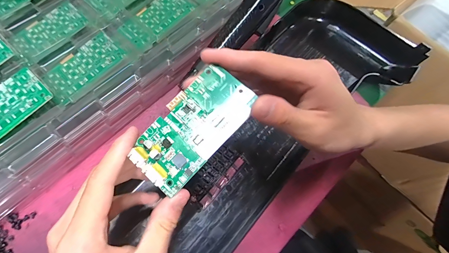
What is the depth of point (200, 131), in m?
0.178
